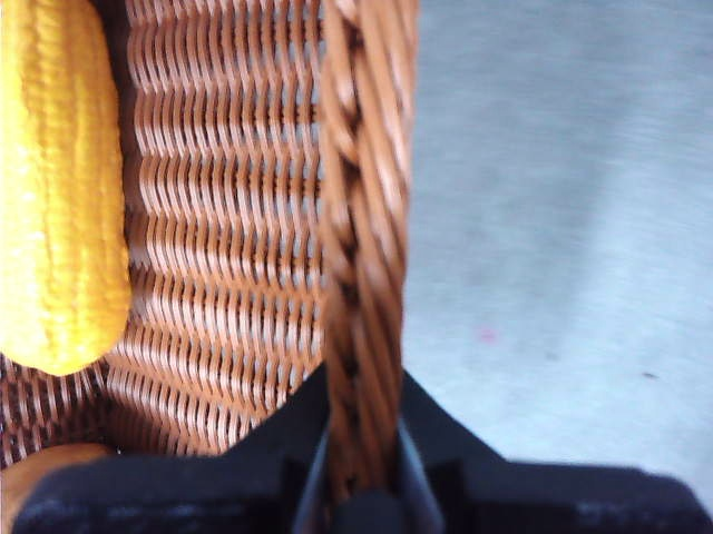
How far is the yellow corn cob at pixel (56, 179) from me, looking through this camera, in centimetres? 19.0 cm
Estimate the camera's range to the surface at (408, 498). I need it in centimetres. 8.1 cm
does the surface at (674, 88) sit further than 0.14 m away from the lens yes
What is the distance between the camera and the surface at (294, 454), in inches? 3.1 in
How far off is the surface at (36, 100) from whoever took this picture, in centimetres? 18.4 cm
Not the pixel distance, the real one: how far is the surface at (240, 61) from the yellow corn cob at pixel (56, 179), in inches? 3.2 in
